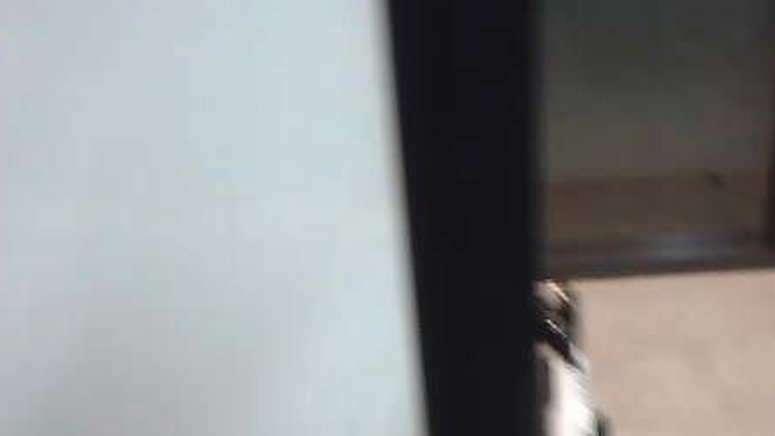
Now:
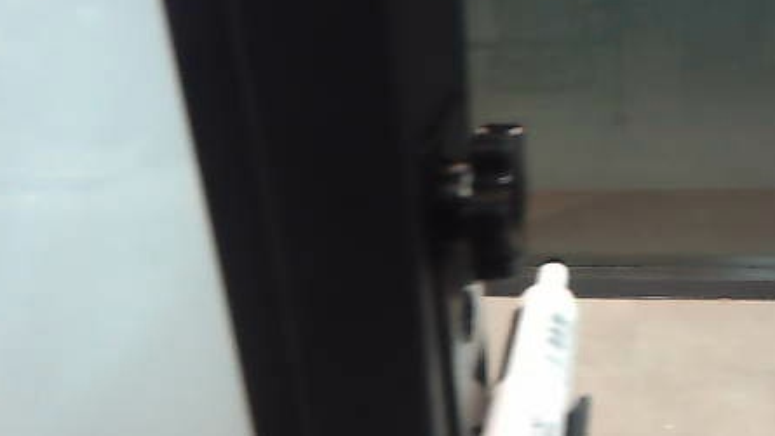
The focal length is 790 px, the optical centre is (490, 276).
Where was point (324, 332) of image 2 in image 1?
[496, 406]
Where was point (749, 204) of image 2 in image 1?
[659, 187]
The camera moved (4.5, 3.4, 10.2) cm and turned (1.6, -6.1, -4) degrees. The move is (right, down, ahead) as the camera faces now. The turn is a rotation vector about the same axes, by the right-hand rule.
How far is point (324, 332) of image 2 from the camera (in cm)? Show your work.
Match in image 1: (496, 406)
Lens distortion: small
With the camera's turn undone = (496, 406) rotated by (-1.6, 6.1, 4) degrees = (571, 433)
Parallax in x = 571 − 324 = 247 px
Pixels from centre = 571 − 490 = 81 px
Depth = (focal length × move right − pixels from centre × move ahead) / parallax = (790 × 4.5 − 81 × 10.2) / 247 = (3555 − 826.2) / 247 = 2728.8 / 247 = 11.0 cm
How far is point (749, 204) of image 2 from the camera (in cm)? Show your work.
Match in image 1: (659, 187)
Lens distortion: small
With the camera's turn undone = (659, 187) rotated by (-1.6, 6.1, 4) degrees = (754, 222)
Parallax in y = 222 − 204 = 18 px
Pixels from centre = 222 − 276 = -54 px
Depth = (focal length × move down − pixels from centre × move ahead) / parallax = (790 × 3.4 − (-54) × 10.2) / 18 = (2686 − (-550.8)) / 18 = 3236.8 / 18 = 179.8 cm
